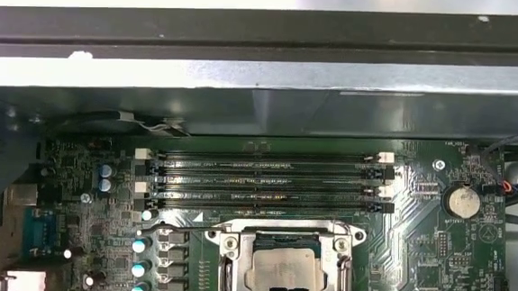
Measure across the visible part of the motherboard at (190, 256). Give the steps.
Actual size ≈ 30.5 cm
Edge pixels: (21, 256), (504, 256)
Size in the image = 504 - 21 = 483 px
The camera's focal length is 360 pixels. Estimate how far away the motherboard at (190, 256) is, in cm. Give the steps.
Distance from the camera = focal length · actual size / size in the image = 360 · 30.5 / 483 = 22.7 cm
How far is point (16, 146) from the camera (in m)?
0.172
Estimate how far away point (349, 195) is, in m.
0.228
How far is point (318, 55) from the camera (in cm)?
8.3
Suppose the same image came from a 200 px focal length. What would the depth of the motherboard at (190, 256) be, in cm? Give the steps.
Distance from the camera = focal length · actual size / size in the image = 200 · 30.5 / 483 = 12.6 cm
